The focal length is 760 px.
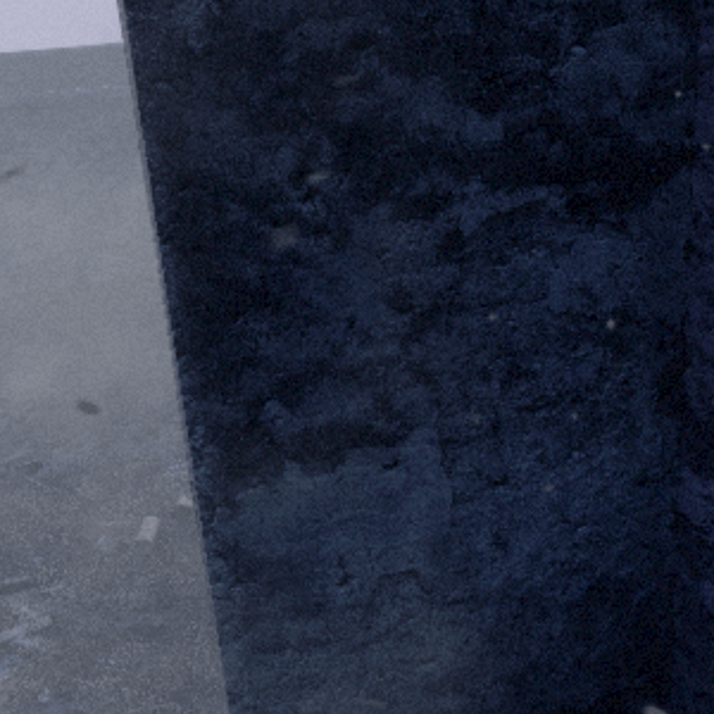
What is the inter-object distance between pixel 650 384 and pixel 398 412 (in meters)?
1.28

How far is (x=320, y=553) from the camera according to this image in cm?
358

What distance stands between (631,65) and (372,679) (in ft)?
10.1

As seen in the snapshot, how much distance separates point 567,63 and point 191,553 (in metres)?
5.80

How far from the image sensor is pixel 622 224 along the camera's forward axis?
12.5 ft

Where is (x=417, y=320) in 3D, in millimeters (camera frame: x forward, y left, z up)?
(3588, -259, 137)

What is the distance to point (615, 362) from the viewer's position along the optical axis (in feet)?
12.7

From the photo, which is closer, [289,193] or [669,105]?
[289,193]

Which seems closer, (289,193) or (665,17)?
(289,193)

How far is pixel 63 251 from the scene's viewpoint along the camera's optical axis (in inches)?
899

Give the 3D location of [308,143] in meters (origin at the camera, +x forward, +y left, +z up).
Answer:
(3.39, 0.22, 0.85)

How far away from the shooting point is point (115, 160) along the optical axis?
25574mm

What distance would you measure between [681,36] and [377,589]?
2805 mm

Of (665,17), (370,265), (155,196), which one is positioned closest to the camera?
(155,196)

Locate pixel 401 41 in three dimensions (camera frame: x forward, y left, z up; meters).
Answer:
(3.45, -0.16, 1.25)

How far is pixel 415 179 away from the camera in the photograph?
3.52 metres

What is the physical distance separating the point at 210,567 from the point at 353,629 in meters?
0.80

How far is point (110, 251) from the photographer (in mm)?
23042

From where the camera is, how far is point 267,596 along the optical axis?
11.6ft

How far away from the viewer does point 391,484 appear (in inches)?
143

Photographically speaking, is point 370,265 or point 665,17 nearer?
point 370,265

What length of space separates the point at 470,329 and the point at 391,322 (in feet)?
1.24

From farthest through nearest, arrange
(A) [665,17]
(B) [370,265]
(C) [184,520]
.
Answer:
1. (C) [184,520]
2. (A) [665,17]
3. (B) [370,265]
